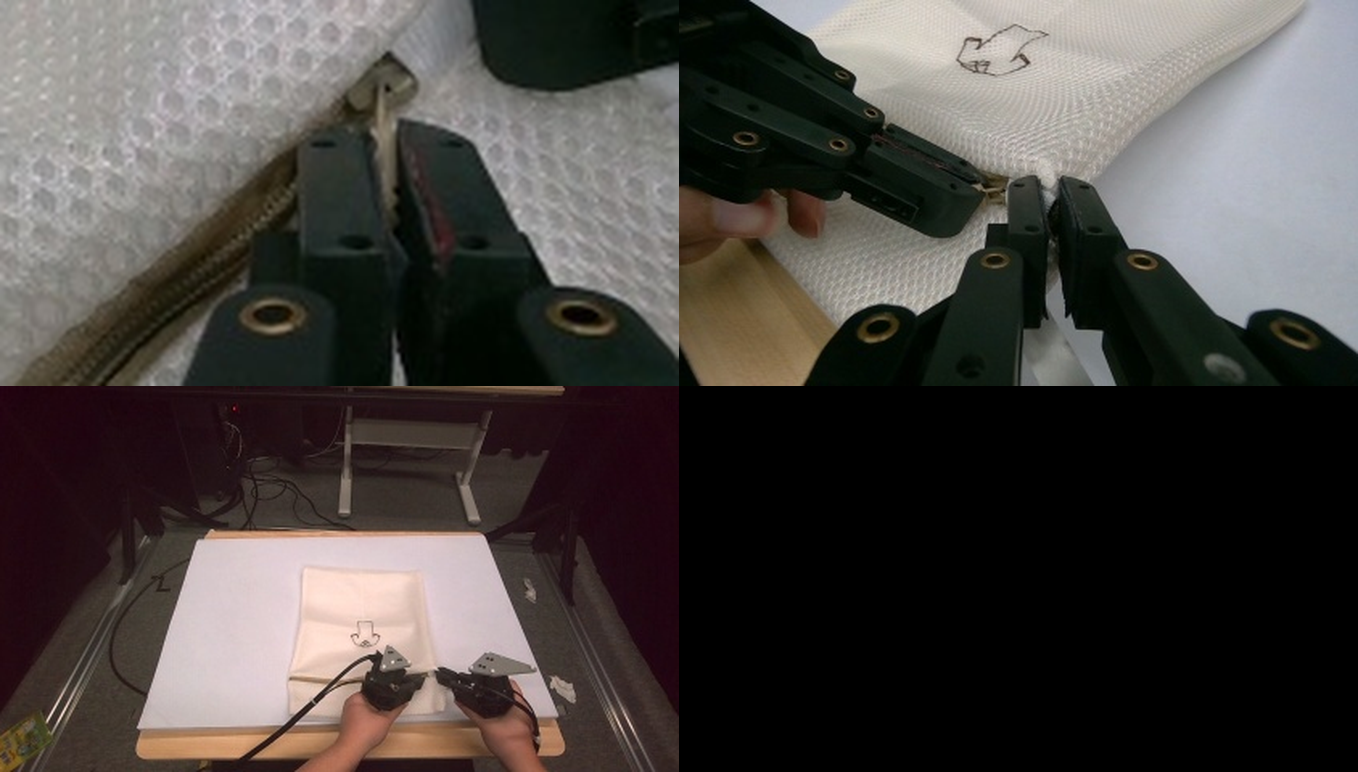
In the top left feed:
depth from camera for the zipper at pixel (148, 321)
In inches, please. Digits only.
Answer: 4.4
Compute the depth of pixel (592, 277) in camera coordinates. In inches, please. Digits only.
Answer: 5.7
Camera-to-pixel (354, 226) range? In inches, please. Digits only.
Answer: 3.1
Need to know if pixel (592, 244) is further from the camera than pixel (45, 230).
Answer: Yes.
